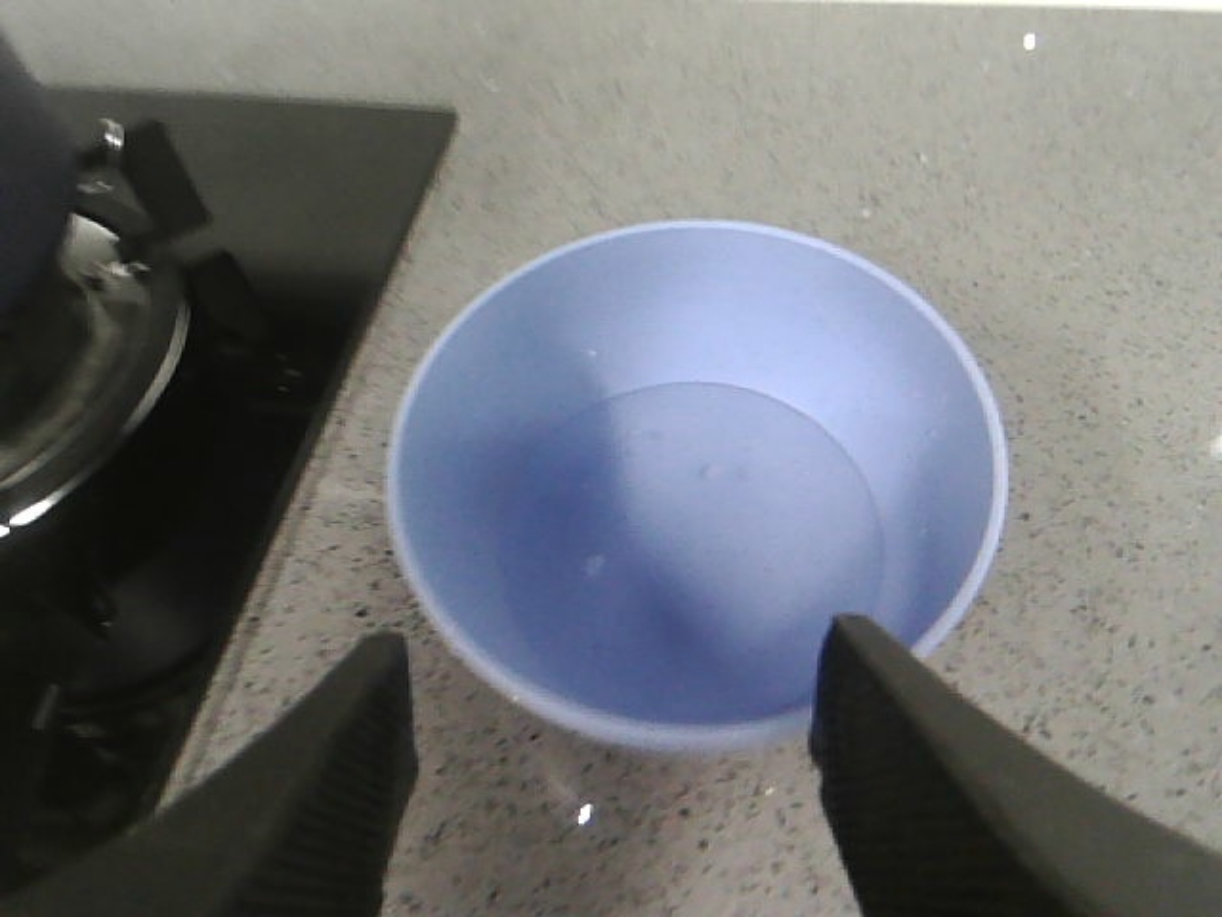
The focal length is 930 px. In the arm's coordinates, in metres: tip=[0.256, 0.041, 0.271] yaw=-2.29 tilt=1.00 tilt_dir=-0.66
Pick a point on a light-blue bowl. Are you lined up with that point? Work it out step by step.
Light-blue bowl: pixel (695, 478)
Spot straight below the gripper: (677, 911)
Error right in the image ≈ 0.014 m
Error up in the image ≈ 0.119 m
Image right, in the arm's axes = (cos(yaw), sin(yaw)) = (cos(-2.29), sin(-2.29)) = (-0.659, -0.752)
Image up, in the arm's axes = (-sin(yaw), cos(yaw)) = (0.752, -0.659)
Move = error right × image right + error up × image up = 0.014 × (-0.659, -0.752) + 0.119 × (0.752, -0.659) = (0.080, -0.089) m
Target = tip + move = (0.256, 0.041) + (0.080, -0.089) = (0.336, -0.048) m
Distance to move = √(0.080² + (-0.089)²) = 0.120 m
Lined up (within 0.02 m)? 0.120 ≥ 0.02, so no
